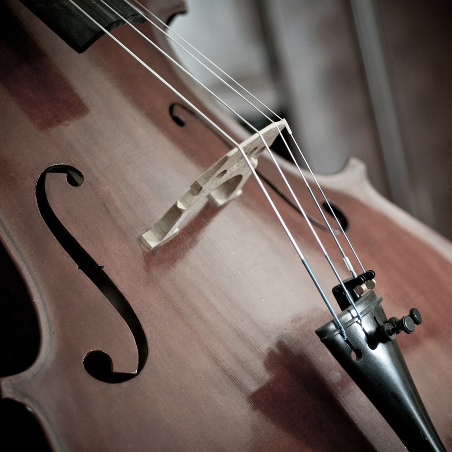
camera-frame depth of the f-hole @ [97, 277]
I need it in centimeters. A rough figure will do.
33
